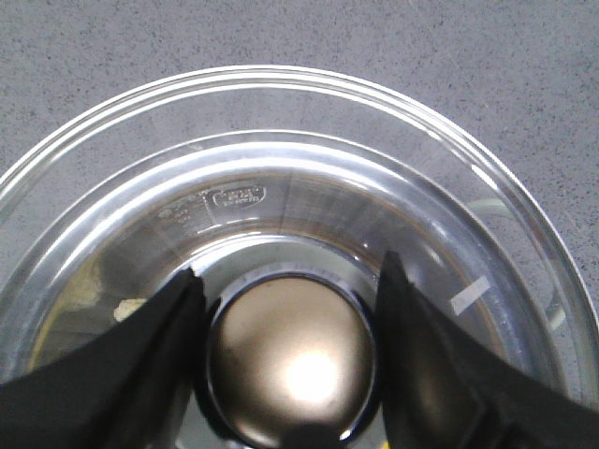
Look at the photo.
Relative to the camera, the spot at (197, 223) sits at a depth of 18.9 centimetres.
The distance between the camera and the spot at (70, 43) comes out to 42.4 centimetres.
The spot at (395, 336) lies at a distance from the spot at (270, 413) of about 3.3 centimetres.
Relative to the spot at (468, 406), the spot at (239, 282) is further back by 4.0 centimetres.
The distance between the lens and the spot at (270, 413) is 9.9 centimetres.
